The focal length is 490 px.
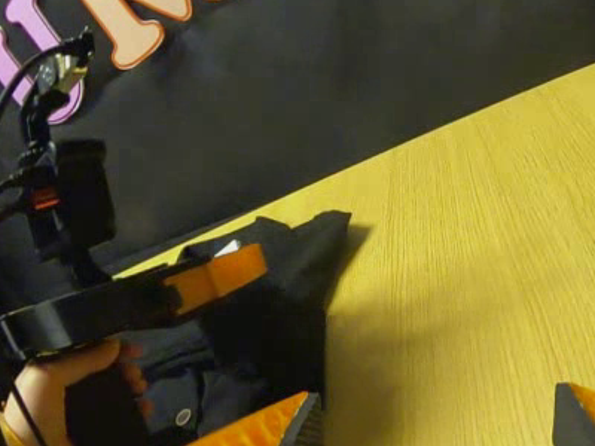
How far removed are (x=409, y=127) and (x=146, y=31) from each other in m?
0.455

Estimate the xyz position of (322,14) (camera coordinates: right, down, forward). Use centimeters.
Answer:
(2.0, -32.8, 62.6)

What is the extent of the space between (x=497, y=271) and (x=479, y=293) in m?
0.026

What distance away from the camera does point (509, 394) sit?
10.05 inches

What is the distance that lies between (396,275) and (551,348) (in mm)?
172

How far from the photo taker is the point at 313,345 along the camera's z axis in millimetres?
385

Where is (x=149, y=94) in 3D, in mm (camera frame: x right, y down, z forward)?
(-260, -242, 783)

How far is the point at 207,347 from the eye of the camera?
425mm

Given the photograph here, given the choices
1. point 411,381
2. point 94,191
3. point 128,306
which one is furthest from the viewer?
point 411,381

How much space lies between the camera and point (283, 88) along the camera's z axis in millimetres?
716

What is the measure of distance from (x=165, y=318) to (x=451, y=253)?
251mm

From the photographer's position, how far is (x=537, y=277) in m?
0.316

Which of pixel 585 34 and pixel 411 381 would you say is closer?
pixel 411 381

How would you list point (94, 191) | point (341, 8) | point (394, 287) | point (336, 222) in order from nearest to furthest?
point (94, 191) → point (394, 287) → point (336, 222) → point (341, 8)

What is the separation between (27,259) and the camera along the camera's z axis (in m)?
1.126

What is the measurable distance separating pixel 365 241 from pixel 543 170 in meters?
0.194

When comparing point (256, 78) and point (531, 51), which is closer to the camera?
point (531, 51)

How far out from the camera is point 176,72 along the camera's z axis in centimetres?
74.6

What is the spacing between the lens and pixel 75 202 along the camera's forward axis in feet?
0.833

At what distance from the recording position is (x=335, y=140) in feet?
2.445

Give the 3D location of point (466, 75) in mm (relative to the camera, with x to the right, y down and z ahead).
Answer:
(221, -233, 611)

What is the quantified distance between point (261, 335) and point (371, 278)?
4.65 inches

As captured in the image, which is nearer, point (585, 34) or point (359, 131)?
point (585, 34)
